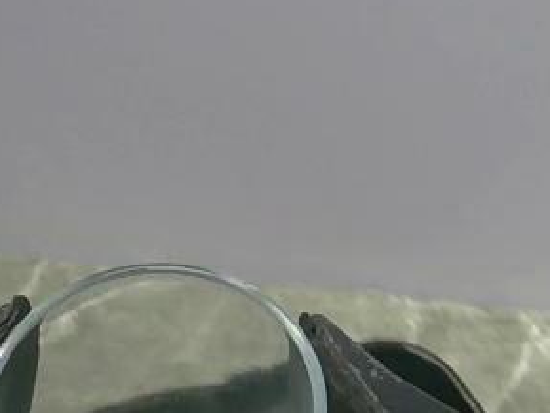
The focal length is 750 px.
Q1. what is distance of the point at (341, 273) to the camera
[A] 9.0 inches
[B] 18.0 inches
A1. [B] 18.0 inches

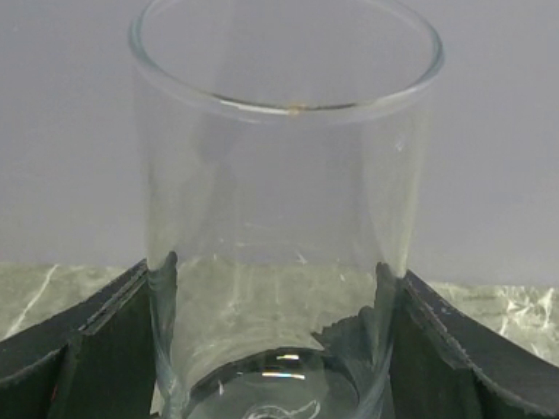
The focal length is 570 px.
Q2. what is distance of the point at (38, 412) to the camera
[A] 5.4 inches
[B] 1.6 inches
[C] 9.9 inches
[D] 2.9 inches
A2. [D] 2.9 inches

